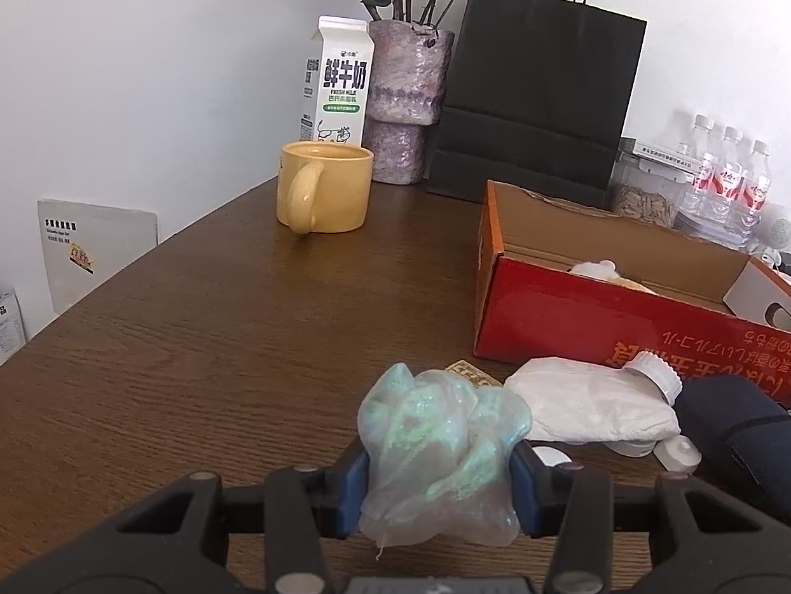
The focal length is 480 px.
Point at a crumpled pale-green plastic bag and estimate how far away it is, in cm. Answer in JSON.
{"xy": [444, 443], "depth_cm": 12.4}
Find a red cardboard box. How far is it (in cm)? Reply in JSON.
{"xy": [634, 325], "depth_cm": 28.3}
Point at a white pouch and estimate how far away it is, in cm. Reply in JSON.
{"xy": [590, 402], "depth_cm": 25.4}
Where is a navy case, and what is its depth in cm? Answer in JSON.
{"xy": [762, 446], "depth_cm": 20.7}
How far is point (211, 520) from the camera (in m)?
0.08
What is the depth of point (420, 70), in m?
0.59
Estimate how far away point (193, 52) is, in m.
0.68
